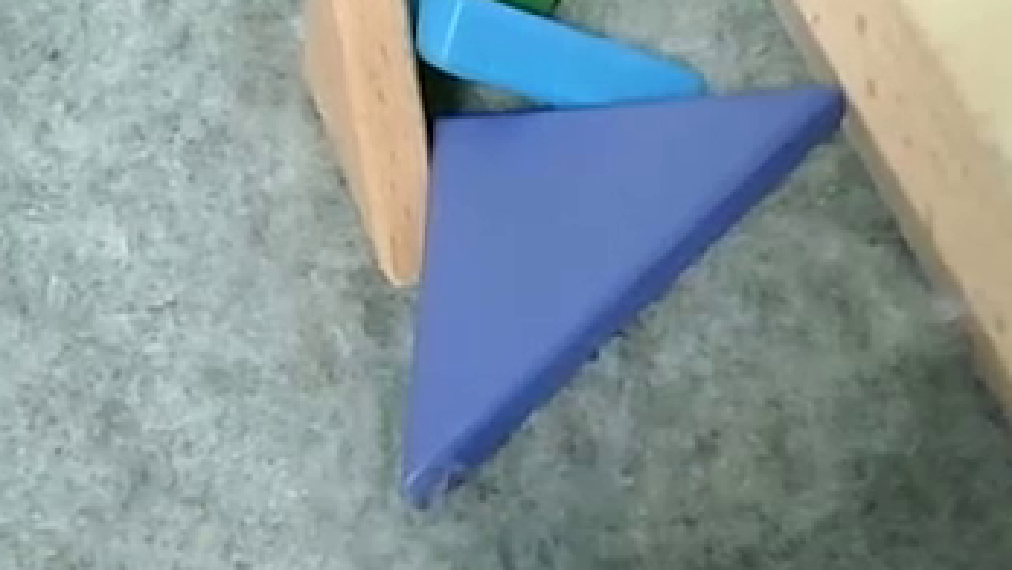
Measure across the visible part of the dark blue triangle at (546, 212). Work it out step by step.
Physical size ≈ 3.0 cm
Endpoints: (457, 117), (638, 310)
Size in the image = √((638 − 457)² + (310 − 117)²) = 265 px
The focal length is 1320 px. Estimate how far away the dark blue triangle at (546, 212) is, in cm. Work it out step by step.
Distance = focal length × physical size / size in the image = 1320 × 3.0 / 265 = 14.9 cm
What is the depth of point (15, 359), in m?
0.158
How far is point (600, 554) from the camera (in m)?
0.136
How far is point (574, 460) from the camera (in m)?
0.139
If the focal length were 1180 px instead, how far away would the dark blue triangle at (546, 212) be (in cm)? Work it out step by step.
Distance = focal length × physical size / size in the image = 1180 × 3.0 / 265 = 13.4 cm
